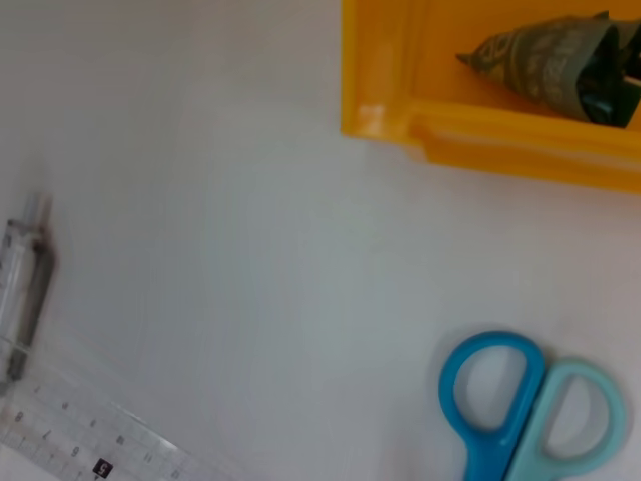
Q: Give me the direct distance from the scissor handles @ column 531, row 411 to point column 93, row 41. In centimetres, please. Use a full sentence.
A: The vector from the scissor handles @ column 531, row 411 to point column 93, row 41 has a length of 17.3 cm.
Q: Give me the direct distance from point column 214, row 144 to point column 235, row 207. In centimetres, please. Use a full sentence.
A: The vector from point column 214, row 144 to point column 235, row 207 has a length of 2.1 cm.
Q: Give me the direct distance from point column 137, row 313 to point column 165, row 51. In centimetres, please. Use a full sentence.
A: The vector from point column 137, row 313 to point column 165, row 51 has a length of 8.2 cm.
Q: Give me the direct distance from point column 313, row 201 to point column 304, row 221. In centimetres, please. Use a full sentence.
A: The vector from point column 313, row 201 to point column 304, row 221 has a length of 0.7 cm.
Q: Are the camera and the scissor handles @ column 531, row 411 more than 8 cm apart? Answer yes or no.
A: yes
